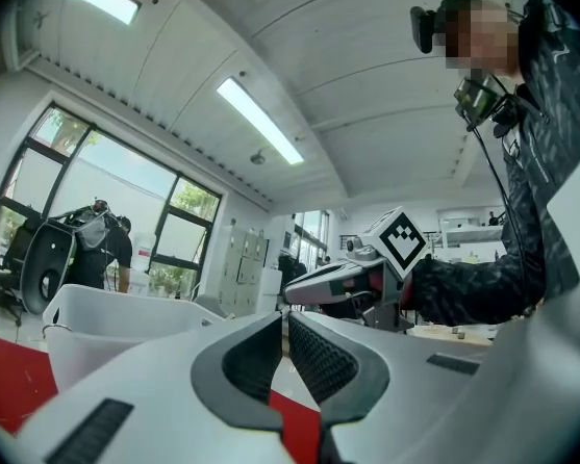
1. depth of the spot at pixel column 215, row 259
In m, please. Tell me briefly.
Around 2.53 meters.
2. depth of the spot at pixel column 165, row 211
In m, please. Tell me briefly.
Around 2.22 meters.
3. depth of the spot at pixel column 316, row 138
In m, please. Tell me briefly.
Around 1.81 meters.
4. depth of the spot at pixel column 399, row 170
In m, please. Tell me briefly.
Around 2.19 meters.
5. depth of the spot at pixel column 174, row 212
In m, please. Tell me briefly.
Around 2.36 meters.
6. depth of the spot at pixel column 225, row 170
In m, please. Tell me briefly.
Around 2.79 meters.
